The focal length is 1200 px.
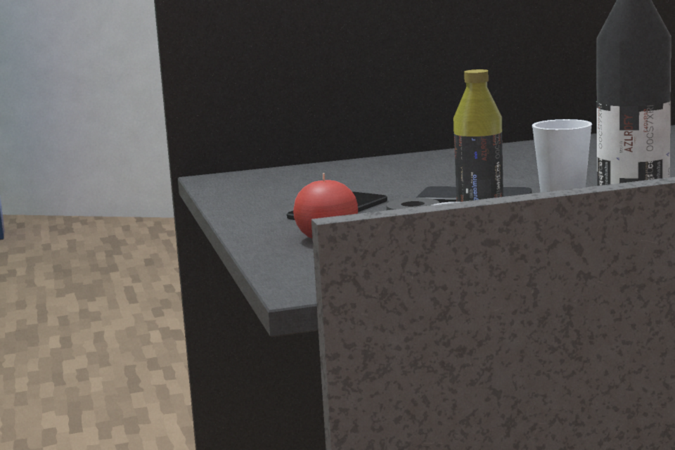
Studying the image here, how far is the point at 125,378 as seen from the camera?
312.5 centimetres

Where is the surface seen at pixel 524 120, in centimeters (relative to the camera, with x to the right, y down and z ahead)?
(32.6, -18.2, 209.4)

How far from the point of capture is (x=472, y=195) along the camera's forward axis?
1.54 m

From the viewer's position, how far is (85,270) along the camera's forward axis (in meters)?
4.17

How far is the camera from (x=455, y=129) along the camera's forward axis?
153.6 centimetres

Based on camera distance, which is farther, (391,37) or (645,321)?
(391,37)

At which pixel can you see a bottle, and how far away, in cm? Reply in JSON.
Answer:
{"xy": [478, 142], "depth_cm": 151.7}

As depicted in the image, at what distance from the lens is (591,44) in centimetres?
209.4

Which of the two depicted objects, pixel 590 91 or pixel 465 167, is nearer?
pixel 465 167

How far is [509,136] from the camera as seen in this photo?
2.09 metres

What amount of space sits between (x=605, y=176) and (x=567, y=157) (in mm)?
87

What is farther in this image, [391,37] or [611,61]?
[391,37]

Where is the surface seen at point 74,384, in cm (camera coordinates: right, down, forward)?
(-68.0, 41.4, 310.2)

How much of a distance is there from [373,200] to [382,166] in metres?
0.27

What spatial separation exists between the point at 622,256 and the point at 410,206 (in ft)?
2.09

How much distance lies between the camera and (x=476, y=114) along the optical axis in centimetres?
151.2

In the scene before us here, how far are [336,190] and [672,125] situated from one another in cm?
92.7

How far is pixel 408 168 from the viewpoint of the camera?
1927 millimetres
